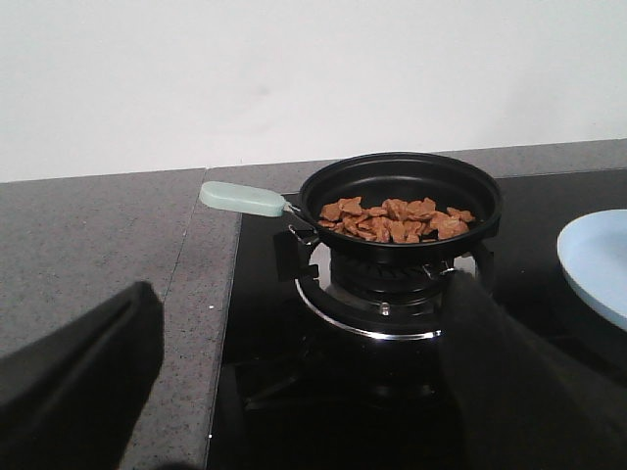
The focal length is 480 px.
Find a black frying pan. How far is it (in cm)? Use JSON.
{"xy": [404, 175], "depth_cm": 47.0}
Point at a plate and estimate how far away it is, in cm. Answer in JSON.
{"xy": [593, 242], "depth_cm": 45.0}
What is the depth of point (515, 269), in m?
0.44
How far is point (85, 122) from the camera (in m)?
0.65
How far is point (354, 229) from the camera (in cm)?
37.6
